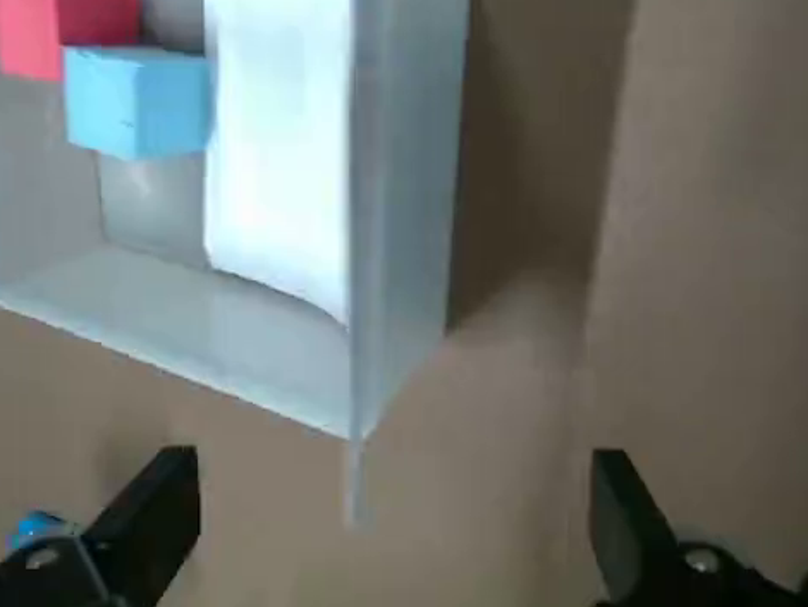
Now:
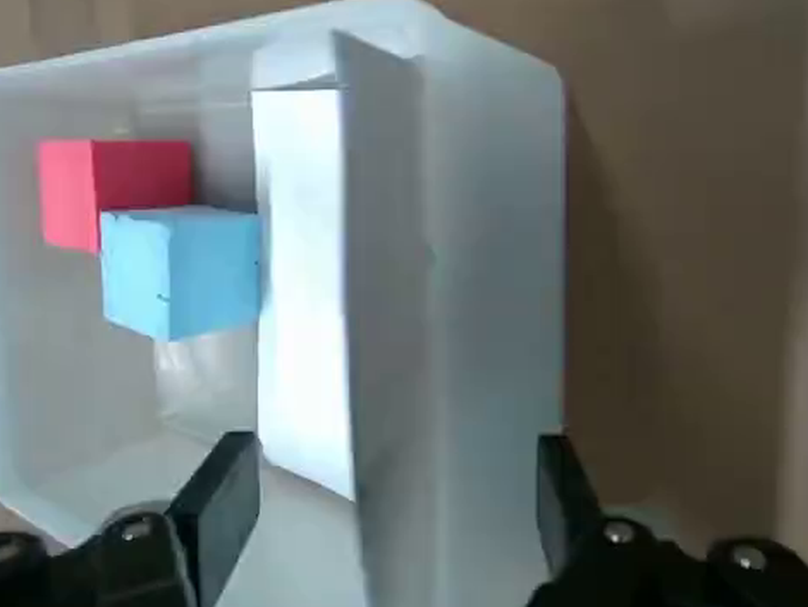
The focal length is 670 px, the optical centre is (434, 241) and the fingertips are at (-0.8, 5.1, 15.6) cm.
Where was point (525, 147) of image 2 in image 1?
[439, 18]
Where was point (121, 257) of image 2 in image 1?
[85, 88]
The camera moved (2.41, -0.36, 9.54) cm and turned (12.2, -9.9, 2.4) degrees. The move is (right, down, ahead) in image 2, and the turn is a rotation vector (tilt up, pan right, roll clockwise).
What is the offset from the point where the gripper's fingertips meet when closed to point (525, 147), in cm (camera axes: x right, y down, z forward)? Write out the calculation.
Same point in image 1: (439, 18)
Lens distortion: small
With the camera's turn undone = (439, 18) rotated by (-12.2, 9.9, -2.4) degrees = (547, 164)
Shift in x = 547 − 525 = 22 px
Pixels from centre = 547 − 434 = 113 px
Depth = (focal length × move right − pixels from centre × move ahead) ÷ shift = (670 × 2.41 − 113 × 9.54) ÷ 22 = (1614.7 − 1078.02) ÷ 22 = 536.68 ÷ 22 = 24.4 cm
Right of the camera = (x − centre x) × depth ÷ focal length = (525 − 434) × 24.4 ÷ 670 = 3.3 cm
Down from the camera = (y − centre y) × depth ÷ focal length = (147 − 241) × 24.4 ÷ 670 = -3.4 cm
From the fingertips = (right, down, depth) − fingertips = (3.3, -3.4, 24.4) − (-0.8, 5.1, 15.6) = (4.1, -8.5, 8.8) cm
Would closing now pinch that exact spot? no
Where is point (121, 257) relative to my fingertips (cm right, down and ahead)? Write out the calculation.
Same point in image 1: (85, 88)
Lens distortion: small
With the camera's turn undone = (85, 88) rotated by (-12.2, 9.9, -2.4) degrees = (225, 250)
Shift in x = 225 − 121 = 104 px
Pixels from centre = 225 − 434 = -209 px
Depth = (focal length × move right − pixels from centre × move ahead) ÷ shift = (670 × 2.41 − (-209) × 9.54) ÷ 104 = (1614.7 − (-1993.86)) ÷ 104 = 3608.56 ÷ 104 = 34.7 cm
Right of the camera = (x − centre x) × depth ÷ focal length = (121 − 434) × 34.7 ÷ 670 = -16.2 cm
Down from the camera = (y − centre y) × depth ÷ focal length = (257 − 241) × 34.7 ÷ 670 = 0.8 cm
From the fingertips = (right, down, depth) − fingertips = (-16.2, 0.8, 34.7) − (-0.8, 5.1, 15.6) = (-15.4, -4.3, 19.1) cm
Would closing now pinch that exact spot? no
